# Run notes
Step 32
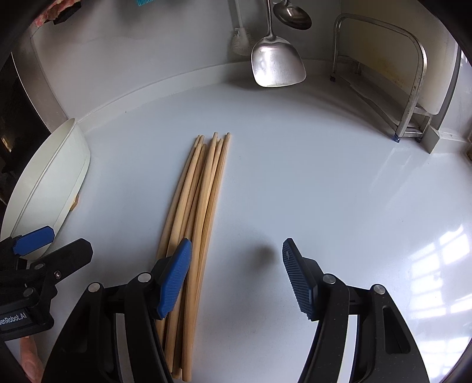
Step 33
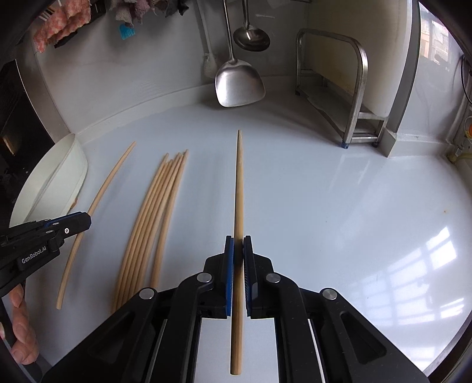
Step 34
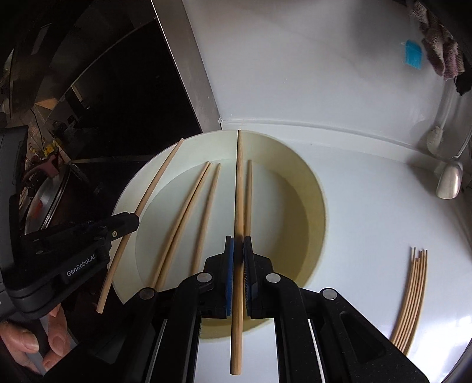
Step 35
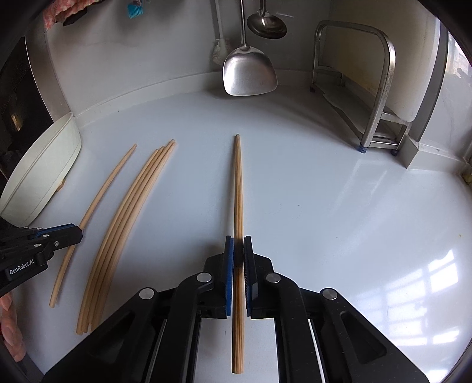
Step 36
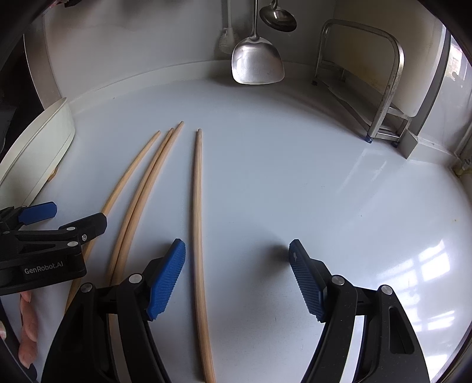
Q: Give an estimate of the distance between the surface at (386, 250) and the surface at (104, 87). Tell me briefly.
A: ~58.8 cm
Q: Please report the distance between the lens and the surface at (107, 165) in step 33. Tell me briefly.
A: That's 29.1 cm.
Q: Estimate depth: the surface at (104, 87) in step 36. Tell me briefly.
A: Looks like 28.9 cm.
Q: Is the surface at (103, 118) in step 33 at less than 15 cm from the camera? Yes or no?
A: No.
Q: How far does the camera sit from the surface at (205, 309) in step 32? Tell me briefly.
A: The camera is 11.3 cm from the surface at (205, 309) in step 32.
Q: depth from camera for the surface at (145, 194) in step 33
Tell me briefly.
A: 22.8 cm from the camera.
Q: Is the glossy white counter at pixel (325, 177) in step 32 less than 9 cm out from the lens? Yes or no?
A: No.
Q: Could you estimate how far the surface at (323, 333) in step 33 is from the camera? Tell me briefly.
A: Close to 5.0 cm.
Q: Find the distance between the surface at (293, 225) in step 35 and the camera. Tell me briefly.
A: Its depth is about 14.5 cm.
